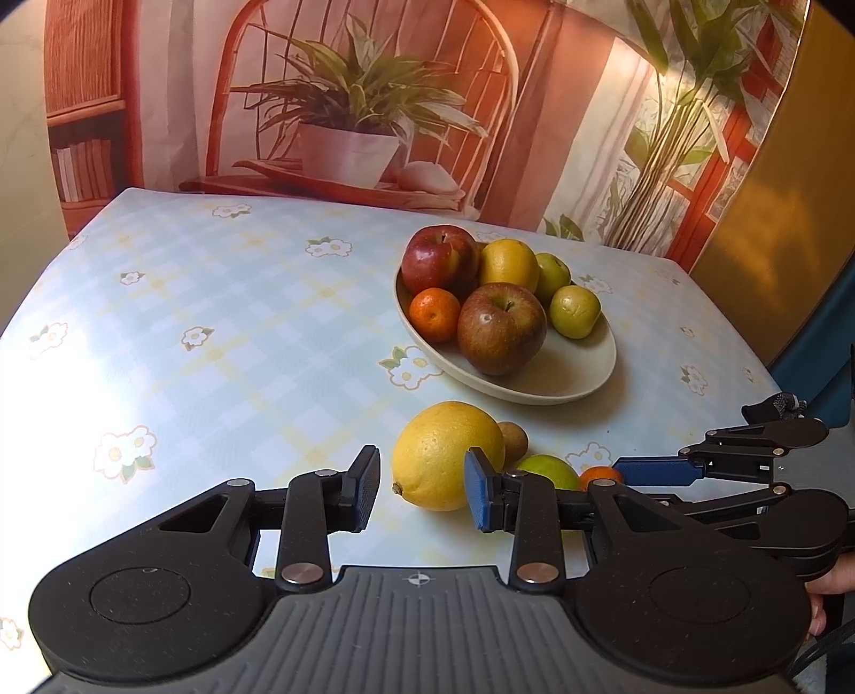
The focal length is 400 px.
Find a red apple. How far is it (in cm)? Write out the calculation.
Pixel: (503, 321)
Opposite edges: (467, 359), (533, 294)
Span in the image = sqrt((533 - 467)^2 + (359 - 294)^2) = 93 px
Actual span: about 6.5 cm
Distance from the camera = focal length * actual span / span in the image = 400 * 6.5 / 93 = 28.0 cm
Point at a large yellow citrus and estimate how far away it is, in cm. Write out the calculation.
Pixel: (432, 447)
Opposite edges: (403, 498), (486, 414)
Span in the image = sqrt((486 - 403)^2 + (498 - 414)^2) = 118 px
Actual span: about 6.0 cm
Distance from the camera = focal length * actual span / span in the image = 400 * 6.0 / 118 = 20.3 cm
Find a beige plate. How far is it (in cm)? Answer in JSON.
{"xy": [568, 369], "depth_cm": 31.8}
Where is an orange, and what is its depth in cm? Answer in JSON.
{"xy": [434, 309], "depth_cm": 28.3}
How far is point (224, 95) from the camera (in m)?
0.408
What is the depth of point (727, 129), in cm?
46.7
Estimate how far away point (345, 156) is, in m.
0.503
